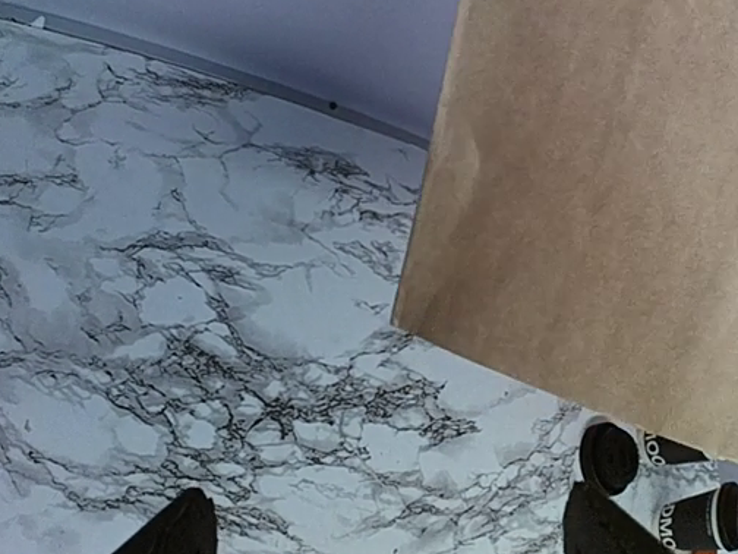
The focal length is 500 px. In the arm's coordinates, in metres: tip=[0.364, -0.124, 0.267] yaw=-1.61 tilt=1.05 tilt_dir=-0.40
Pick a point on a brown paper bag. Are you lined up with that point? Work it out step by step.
Brown paper bag: at (627, 244)
Spot straight below the gripper: (185, 502)
Offset right in the image ~ 0.085 m
Offset up in the image ~ 0.081 m
Image right, in the arm's axes = (cos(yaw), sin(yaw)) = (cos(-1.61), sin(-1.61)) = (-0.039, -0.999)
Image up, in the arm's axes = (-sin(yaw), cos(yaw)) = (0.999, -0.039)
Move = offset right * image right + offset up * image up = 0.085 * (-0.039, -0.999) + 0.081 * (0.999, -0.039) = (0.078, -0.088) m
Goal = tip + move = (0.364, -0.124) + (0.078, -0.088) = (0.442, -0.212) m
Length of the move = sqrt(0.078**2 + (-0.088)**2) = 0.118 m
Lined up (within 0.02 m)? 0.118 >= 0.02, so no
